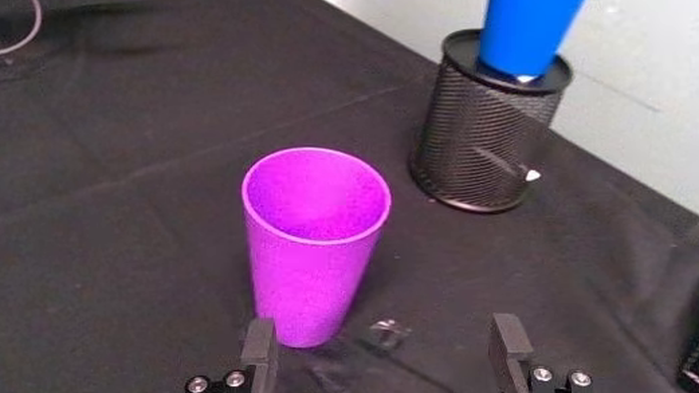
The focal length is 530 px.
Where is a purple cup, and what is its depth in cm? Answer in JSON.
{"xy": [317, 203], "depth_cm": 27.0}
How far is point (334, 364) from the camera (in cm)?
25.6
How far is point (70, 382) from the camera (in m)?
0.228
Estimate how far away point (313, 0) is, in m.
0.648
